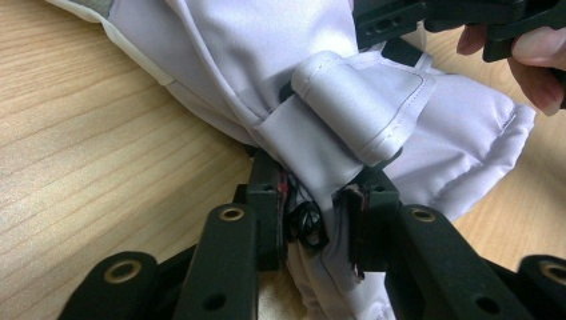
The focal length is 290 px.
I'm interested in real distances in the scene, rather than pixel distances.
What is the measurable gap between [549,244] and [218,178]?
8.89 inches

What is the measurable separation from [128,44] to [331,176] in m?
0.077

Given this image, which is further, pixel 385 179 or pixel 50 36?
pixel 50 36

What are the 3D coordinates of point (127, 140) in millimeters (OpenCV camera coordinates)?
(-57, -7, 106)

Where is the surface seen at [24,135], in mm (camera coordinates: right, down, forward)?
(-84, -8, 94)

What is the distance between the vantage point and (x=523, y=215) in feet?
0.638

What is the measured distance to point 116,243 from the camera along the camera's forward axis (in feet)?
0.310

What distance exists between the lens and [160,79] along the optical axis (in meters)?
0.108

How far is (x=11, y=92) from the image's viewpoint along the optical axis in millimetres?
97

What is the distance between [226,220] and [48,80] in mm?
89

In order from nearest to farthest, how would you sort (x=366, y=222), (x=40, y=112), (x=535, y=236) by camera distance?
(x=366, y=222)
(x=40, y=112)
(x=535, y=236)

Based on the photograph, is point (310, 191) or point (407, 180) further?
point (407, 180)

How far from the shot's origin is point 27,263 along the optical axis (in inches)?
3.30

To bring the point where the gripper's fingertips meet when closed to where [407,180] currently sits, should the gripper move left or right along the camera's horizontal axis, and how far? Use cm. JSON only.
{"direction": "right", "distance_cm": 3.8}

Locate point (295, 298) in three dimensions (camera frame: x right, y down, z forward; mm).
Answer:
(4, 49, 102)

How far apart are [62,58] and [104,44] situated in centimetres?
1.6

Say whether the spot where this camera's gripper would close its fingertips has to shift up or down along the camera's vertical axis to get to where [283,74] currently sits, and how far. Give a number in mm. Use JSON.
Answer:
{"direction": "up", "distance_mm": 34}

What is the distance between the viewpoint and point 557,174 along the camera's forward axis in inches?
9.11

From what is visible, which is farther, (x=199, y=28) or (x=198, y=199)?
(x=198, y=199)

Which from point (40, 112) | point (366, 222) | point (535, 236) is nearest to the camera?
point (366, 222)

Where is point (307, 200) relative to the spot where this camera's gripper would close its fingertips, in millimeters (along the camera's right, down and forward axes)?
(-2, 5, -25)

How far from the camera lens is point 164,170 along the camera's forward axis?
108mm

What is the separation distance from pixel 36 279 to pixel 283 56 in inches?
3.83

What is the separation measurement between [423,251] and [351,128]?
3.4 centimetres

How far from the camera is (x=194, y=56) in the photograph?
0.087 metres

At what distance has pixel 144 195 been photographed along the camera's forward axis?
10.3 centimetres

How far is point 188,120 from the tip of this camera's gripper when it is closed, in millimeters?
54
